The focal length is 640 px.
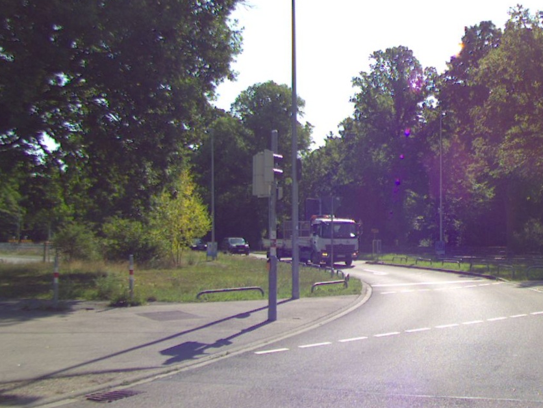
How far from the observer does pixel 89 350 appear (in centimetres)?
924

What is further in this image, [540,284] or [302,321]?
[540,284]

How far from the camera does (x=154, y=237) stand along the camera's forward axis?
1353 inches

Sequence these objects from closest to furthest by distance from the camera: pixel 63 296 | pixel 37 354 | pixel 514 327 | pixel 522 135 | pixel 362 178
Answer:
pixel 37 354
pixel 514 327
pixel 63 296
pixel 522 135
pixel 362 178

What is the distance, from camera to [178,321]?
11857mm

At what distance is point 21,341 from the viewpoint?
9867 mm

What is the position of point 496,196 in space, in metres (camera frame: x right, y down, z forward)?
(22.78, -0.81, 62.72)

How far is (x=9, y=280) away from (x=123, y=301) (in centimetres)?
842

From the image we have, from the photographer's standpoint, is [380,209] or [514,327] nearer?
[514,327]

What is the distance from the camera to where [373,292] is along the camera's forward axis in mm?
18046

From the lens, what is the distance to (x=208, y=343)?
9.81 metres

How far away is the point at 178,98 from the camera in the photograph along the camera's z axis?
62.1ft

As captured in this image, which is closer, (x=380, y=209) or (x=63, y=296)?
(x=63, y=296)

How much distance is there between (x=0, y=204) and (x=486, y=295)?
77.5 ft

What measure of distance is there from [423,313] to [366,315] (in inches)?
46.0

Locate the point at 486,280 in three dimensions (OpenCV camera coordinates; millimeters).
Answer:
(7441, 2535, 21348)

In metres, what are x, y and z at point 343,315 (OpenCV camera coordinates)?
(1.49, 2.19, 13.07)

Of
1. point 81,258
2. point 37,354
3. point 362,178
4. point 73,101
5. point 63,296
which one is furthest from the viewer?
point 362,178

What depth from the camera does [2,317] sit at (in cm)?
1251

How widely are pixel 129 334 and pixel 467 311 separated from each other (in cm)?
675

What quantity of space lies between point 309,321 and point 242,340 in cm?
225

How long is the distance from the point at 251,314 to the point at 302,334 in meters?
2.62

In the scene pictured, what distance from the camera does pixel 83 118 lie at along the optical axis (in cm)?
2711
